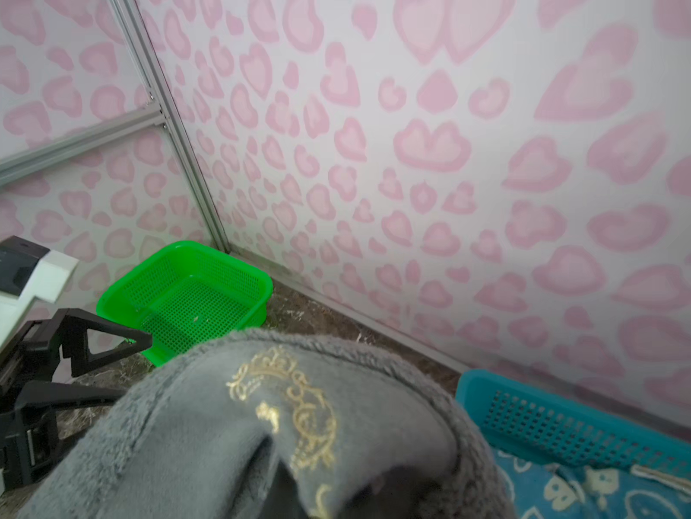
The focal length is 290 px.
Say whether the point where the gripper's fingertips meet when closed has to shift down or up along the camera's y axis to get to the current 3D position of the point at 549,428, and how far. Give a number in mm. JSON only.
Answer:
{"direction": "down", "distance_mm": 170}

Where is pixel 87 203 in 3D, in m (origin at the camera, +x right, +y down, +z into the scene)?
(-0.552, -0.113, 0.568)

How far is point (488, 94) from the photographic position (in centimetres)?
33.6

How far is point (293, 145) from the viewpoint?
1.713 ft

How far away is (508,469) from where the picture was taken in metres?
0.400

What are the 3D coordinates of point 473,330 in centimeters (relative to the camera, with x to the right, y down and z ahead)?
(22.1, 11.6, 53.8)

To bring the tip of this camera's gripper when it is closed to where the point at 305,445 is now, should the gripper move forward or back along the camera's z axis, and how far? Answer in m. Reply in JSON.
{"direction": "back", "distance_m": 0.027}

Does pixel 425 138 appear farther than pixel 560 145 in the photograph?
Yes

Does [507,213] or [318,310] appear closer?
[507,213]

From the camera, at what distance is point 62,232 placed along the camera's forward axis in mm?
546

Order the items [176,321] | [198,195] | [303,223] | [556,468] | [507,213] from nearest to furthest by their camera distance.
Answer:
1. [507,213]
2. [556,468]
3. [303,223]
4. [176,321]
5. [198,195]

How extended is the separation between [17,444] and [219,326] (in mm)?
494

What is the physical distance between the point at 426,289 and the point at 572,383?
250 millimetres

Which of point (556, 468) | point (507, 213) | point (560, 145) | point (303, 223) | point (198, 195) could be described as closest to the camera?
point (560, 145)

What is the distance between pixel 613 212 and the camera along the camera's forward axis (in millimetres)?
339

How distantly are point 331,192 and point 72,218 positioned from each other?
0.544 m

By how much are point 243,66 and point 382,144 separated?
0.909ft

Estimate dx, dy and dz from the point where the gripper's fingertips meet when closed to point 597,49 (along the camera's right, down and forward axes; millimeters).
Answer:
(229, -224, 185)

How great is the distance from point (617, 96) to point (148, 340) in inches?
20.28

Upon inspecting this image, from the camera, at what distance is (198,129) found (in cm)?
63.8

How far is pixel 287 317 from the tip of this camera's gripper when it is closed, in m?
0.598

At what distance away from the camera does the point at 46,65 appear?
46.2 centimetres

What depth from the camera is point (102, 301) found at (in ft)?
2.006

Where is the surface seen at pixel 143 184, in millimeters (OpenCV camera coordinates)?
(-485, -169, 650)

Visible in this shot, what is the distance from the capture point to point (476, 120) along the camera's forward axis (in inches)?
13.99

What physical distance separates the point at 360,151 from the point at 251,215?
0.373m

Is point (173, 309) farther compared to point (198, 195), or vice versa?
point (198, 195)
